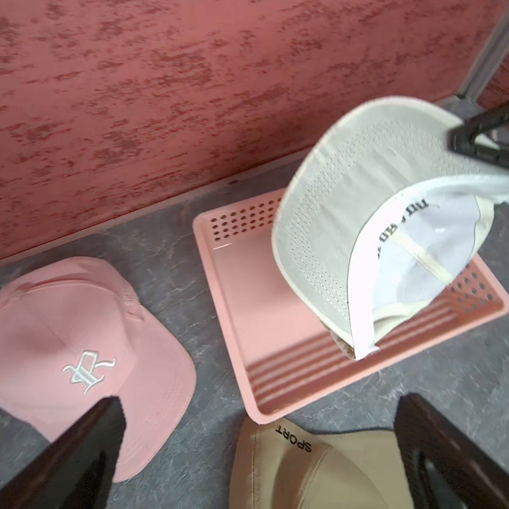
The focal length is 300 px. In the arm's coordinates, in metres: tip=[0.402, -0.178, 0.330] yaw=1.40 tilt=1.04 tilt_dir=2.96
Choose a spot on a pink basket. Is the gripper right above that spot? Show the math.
Pink basket: pixel (266, 413)
Where the gripper would land: (256, 434)
Error right in the image ≈ 0.009 m
Error up in the image ≈ 0.017 m
Image right, in the arm's axes = (cos(yaw), sin(yaw)) = (cos(1.40), sin(1.40)) = (0.170, 0.985)
Image up, in the arm's axes = (-sin(yaw), cos(yaw)) = (-0.985, 0.170)
Move = error right × image right + error up × image up = 0.009 × (0.170, 0.985) + 0.017 × (-0.985, 0.170) = (-0.015, 0.012) m
New position = tip + move = (0.402, -0.178) + (-0.015, 0.012) = (0.387, -0.166) m
Length of the move = √((-0.015)² + 0.012²) = 0.019 m
Lined up (within 0.02 m)? 0.019 < 0.02, so yes
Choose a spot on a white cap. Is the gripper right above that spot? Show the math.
White cap: pixel (367, 232)
Where the gripper would land: (256, 434)
Error right in the image ≈ 0.093 m
Error up in the image ≈ 0.134 m
Image right, in the arm's axes = (cos(yaw), sin(yaw)) = (cos(1.40), sin(1.40)) = (0.170, 0.985)
Image up, in the arm's axes = (-sin(yaw), cos(yaw)) = (-0.985, 0.170)
Move = error right × image right + error up × image up = 0.093 × (0.170, 0.985) + 0.134 × (-0.985, 0.170) = (-0.116, 0.114) m
New position = tip + move = (0.402, -0.178) + (-0.116, 0.114) = (0.286, -0.064) m
Length of the move = √((-0.116)² + 0.114²) = 0.163 m
Lined up (within 0.02 m)? 0.163 ≥ 0.02, so no
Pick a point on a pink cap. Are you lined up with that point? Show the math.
Pink cap: pixel (75, 335)
Where the gripper would land: (256, 434)
Error right in the image ≈ -0.195 m
Error up in the image ≈ 0.085 m
Image right, in the arm's axes = (cos(yaw), sin(yaw)) = (cos(1.40), sin(1.40)) = (0.170, 0.985)
Image up, in the arm's axes = (-sin(yaw), cos(yaw)) = (-0.985, 0.170)
Move = error right × image right + error up × image up = -0.195 × (0.170, 0.985) + 0.085 × (-0.985, 0.170) = (-0.117, -0.178) m
New position = tip + move = (0.402, -0.178) + (-0.117, -0.178) = (0.285, -0.356) m
Length of the move = √((-0.117)² + (-0.178)²) = 0.213 m
Lined up (within 0.02 m)? 0.213 ≥ 0.02, so no
